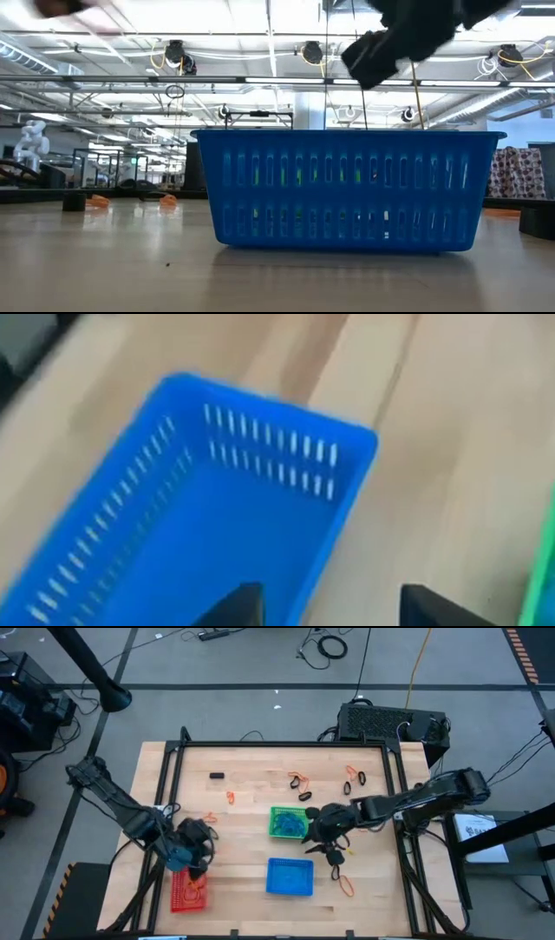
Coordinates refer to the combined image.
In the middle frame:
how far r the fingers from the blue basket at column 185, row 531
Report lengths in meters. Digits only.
0.186

